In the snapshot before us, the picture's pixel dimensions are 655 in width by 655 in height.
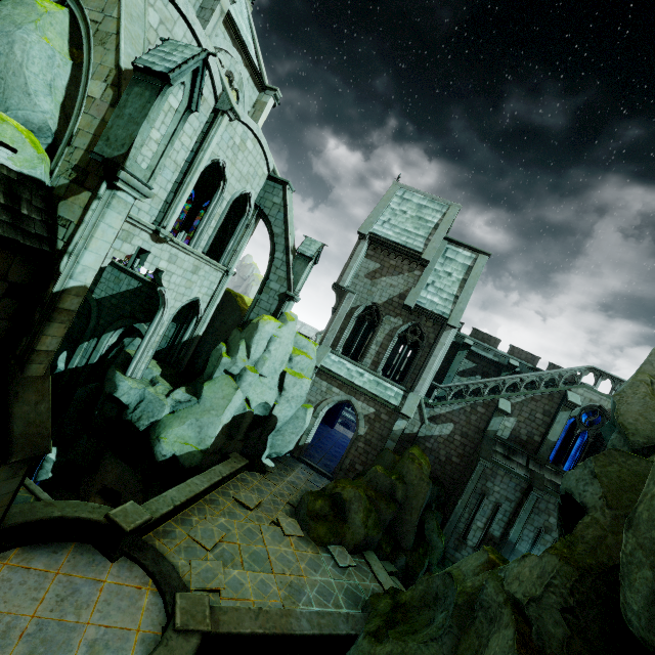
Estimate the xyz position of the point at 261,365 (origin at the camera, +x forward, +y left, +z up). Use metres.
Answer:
(17.45, 3.52, -2.05)

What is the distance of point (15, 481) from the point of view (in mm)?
7598

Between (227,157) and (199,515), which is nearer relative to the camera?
(199,515)

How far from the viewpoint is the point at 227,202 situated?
58.3ft

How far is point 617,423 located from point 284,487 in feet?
48.5

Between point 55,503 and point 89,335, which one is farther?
point 89,335

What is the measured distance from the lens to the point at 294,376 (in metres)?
18.7

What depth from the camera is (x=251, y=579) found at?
1088cm

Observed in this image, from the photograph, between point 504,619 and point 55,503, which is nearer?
point 504,619

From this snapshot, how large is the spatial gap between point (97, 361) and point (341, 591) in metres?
19.3

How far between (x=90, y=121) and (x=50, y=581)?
11216mm

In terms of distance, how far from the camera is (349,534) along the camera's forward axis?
1507cm

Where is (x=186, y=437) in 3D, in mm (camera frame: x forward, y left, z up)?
(15734, 6761, -5286)

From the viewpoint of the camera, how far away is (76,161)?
7.69 metres

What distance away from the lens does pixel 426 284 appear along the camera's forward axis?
2292 centimetres

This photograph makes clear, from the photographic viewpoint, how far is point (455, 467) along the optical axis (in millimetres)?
21266

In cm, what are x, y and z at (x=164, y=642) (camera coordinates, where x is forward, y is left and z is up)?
(721, 359, -693)

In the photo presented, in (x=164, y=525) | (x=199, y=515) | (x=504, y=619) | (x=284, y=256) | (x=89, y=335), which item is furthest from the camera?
(x=89, y=335)

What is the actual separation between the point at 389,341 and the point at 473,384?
6109 millimetres

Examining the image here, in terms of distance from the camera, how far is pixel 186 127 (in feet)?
44.7

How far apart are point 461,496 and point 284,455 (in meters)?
11.2

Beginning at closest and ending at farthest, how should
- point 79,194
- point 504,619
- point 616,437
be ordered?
point 504,619, point 79,194, point 616,437

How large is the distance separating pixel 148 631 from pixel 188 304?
613 inches
